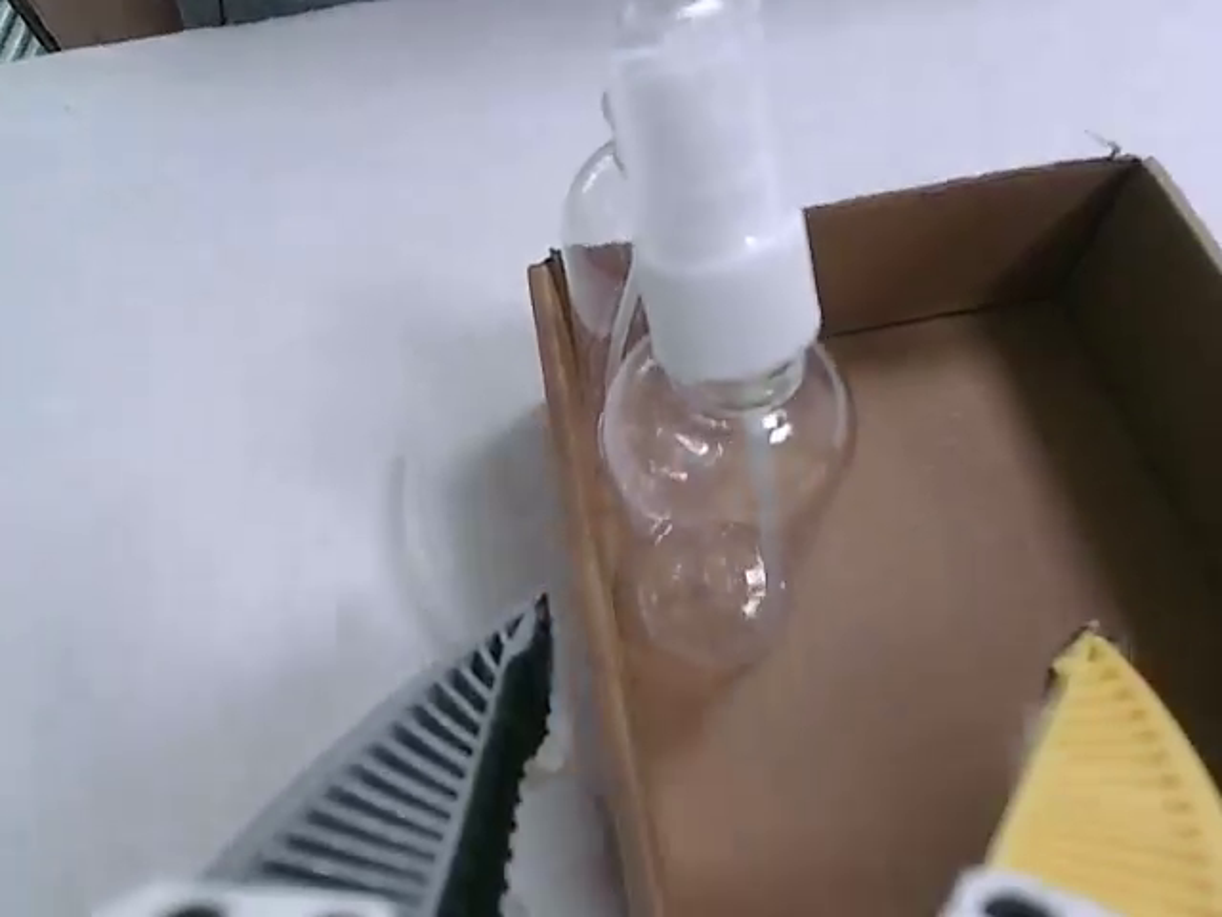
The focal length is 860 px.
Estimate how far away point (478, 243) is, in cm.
26.5
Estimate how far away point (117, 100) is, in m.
0.313
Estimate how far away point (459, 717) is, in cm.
10.3
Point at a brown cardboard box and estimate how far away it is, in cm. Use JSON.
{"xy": [1024, 319], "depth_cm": 23.6}
